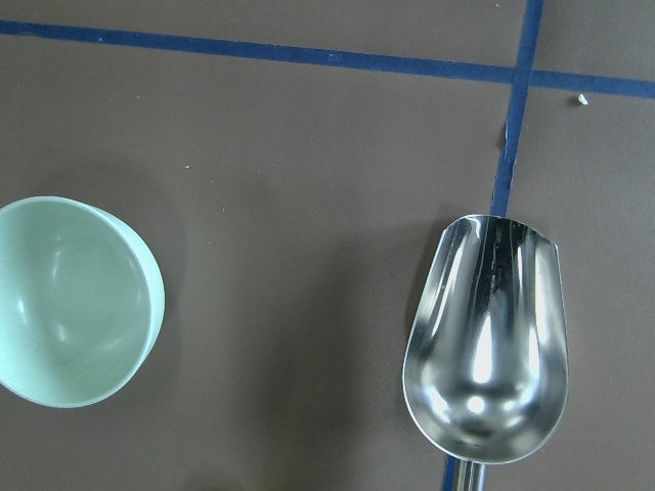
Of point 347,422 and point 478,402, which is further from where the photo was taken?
point 347,422

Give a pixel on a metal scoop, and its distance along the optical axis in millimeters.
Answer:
(483, 343), 296 millimeters

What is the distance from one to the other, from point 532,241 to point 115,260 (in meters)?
0.286

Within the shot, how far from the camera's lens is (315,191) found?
0.326 meters

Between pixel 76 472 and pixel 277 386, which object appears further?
pixel 76 472

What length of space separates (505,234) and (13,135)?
14.15 inches

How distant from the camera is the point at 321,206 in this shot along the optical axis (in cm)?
32.6

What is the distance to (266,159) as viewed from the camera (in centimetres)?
32.8

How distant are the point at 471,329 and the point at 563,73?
17.2 cm

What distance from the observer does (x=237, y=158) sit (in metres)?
0.331

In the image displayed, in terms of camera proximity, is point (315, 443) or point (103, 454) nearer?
point (315, 443)

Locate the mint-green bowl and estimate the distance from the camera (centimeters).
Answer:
(73,302), 34.7 centimeters

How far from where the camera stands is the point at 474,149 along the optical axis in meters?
0.309

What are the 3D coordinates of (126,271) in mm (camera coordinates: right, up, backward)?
(-146, -20, -342)

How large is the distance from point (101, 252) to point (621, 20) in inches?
14.79

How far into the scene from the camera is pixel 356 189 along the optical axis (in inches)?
12.68

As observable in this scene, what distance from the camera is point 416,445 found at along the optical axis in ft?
1.095

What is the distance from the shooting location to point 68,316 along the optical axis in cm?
34.8

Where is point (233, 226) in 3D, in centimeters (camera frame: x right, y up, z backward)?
(-6.8, 1.2, -33.7)
